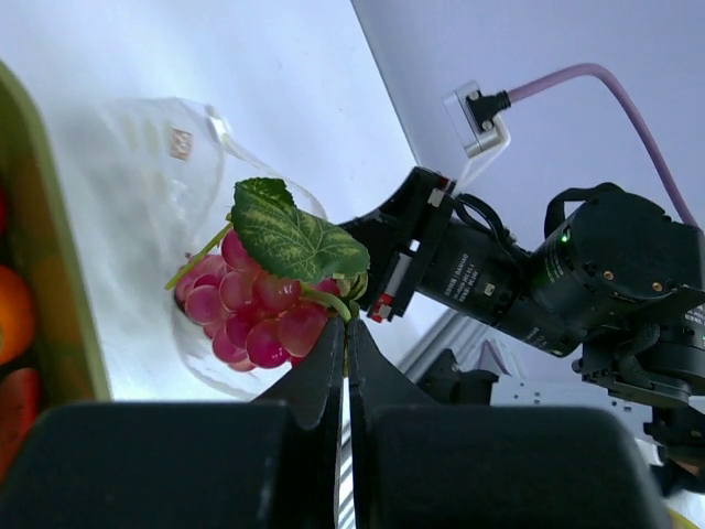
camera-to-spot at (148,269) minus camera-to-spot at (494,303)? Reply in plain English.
Depth difference is 0.175m.
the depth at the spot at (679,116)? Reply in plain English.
Depth: 0.599m.
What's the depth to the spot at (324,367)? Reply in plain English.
I'd say 0.095m.
